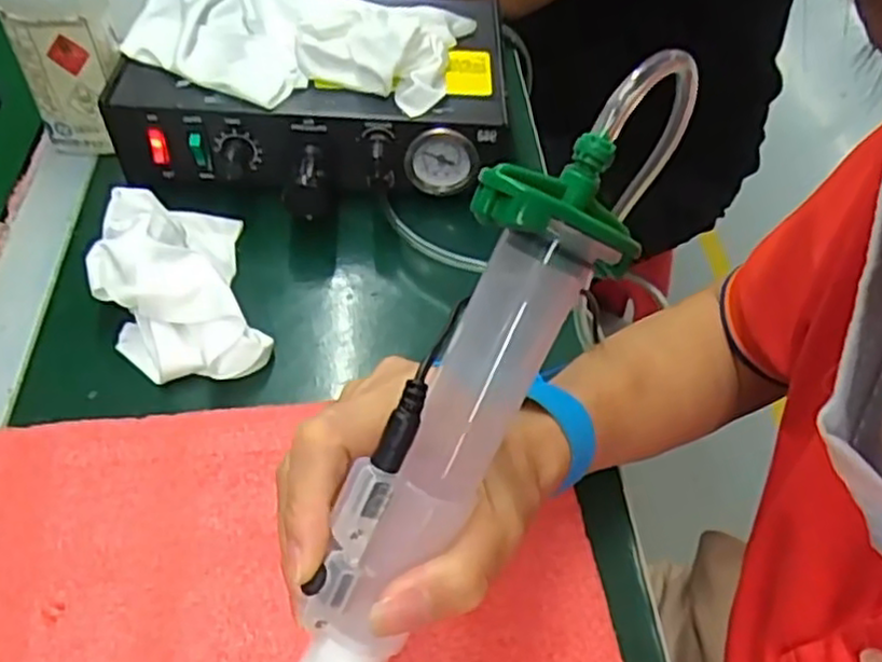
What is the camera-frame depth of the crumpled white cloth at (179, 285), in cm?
40.3
